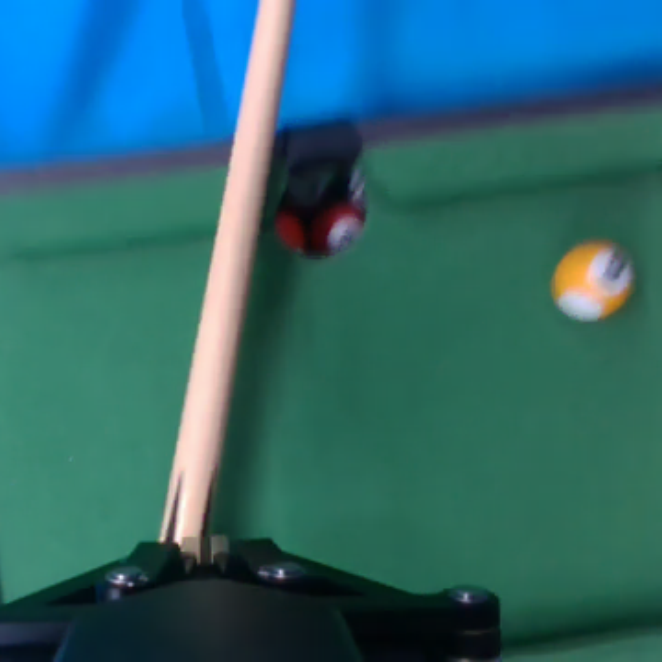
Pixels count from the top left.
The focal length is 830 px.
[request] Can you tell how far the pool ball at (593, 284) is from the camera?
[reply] 28.7 cm.
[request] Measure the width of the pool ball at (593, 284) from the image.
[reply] 2.8 cm.
